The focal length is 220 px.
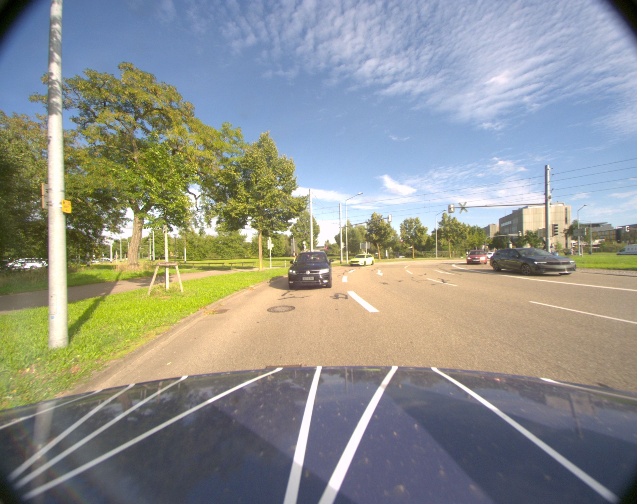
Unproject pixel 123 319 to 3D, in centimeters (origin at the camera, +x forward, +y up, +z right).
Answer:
(567, -164, -498)

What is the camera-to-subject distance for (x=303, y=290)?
1017cm

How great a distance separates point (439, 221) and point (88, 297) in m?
58.1

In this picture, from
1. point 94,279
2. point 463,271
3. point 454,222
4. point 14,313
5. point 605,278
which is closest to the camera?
point 14,313

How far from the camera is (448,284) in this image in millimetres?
10408

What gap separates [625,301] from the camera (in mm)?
6280

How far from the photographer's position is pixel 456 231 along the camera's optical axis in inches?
1929

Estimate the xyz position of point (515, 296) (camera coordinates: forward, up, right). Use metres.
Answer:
(7.31, -1.38, 6.38)

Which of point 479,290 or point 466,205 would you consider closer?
point 479,290

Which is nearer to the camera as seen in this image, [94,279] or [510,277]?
[510,277]

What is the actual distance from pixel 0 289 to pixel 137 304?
28.6 feet

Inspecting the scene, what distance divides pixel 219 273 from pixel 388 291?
51.5ft

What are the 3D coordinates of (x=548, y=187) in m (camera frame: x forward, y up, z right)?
(19.84, 5.88, 20.28)

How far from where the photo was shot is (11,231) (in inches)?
369

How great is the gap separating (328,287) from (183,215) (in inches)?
251

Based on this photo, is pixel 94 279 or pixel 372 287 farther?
pixel 94 279

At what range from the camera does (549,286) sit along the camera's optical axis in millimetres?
8841

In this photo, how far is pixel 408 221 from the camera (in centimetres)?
4872

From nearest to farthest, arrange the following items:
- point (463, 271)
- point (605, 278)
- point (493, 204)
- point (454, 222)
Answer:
point (605, 278) → point (463, 271) → point (493, 204) → point (454, 222)

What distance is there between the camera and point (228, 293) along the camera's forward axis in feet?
28.9

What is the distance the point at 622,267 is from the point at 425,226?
31.1m

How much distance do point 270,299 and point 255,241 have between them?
5629 cm

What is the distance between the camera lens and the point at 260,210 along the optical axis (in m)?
16.7
